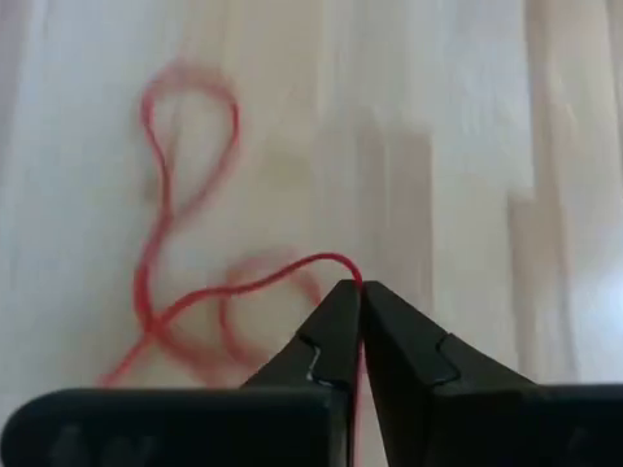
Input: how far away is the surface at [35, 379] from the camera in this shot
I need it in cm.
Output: 11.8 cm
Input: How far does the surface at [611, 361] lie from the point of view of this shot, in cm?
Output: 15.1 cm
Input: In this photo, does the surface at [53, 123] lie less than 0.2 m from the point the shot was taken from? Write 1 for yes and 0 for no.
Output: 1
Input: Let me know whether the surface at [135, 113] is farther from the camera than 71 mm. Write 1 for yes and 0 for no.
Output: 1
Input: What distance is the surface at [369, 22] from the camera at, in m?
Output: 0.153 m
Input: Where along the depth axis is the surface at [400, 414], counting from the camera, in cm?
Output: 7.6 cm
